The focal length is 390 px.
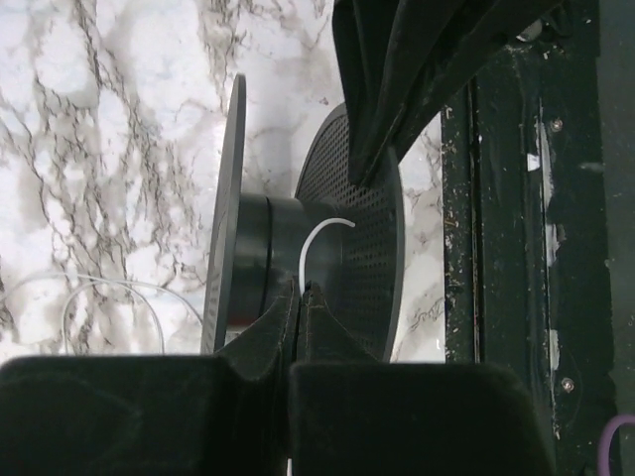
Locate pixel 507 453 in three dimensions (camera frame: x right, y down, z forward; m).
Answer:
(0.014, 0.016, 0.029)

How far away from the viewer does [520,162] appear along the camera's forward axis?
0.363 meters

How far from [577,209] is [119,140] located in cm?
41.8

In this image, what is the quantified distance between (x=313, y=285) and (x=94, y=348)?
0.858ft

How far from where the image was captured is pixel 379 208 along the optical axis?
0.171 meters

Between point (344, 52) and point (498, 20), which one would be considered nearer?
point (498, 20)

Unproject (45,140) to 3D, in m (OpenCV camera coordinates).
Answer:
(-0.232, -0.086, 0.323)

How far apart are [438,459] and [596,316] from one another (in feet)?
1.351

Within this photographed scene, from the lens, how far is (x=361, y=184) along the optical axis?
185 mm

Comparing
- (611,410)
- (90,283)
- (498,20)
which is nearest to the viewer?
(498,20)

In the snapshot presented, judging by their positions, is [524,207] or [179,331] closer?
[179,331]

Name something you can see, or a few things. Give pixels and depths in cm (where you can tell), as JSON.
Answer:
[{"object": "thin white cable", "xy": [304, 258]}, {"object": "hub", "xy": [268, 258], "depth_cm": 18.8}]

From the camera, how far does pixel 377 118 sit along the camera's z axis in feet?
0.520

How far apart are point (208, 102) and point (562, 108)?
0.330 m

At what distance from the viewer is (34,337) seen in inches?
12.25

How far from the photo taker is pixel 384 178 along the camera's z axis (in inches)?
6.75

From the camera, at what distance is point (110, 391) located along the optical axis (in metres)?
0.032

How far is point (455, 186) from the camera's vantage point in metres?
0.357
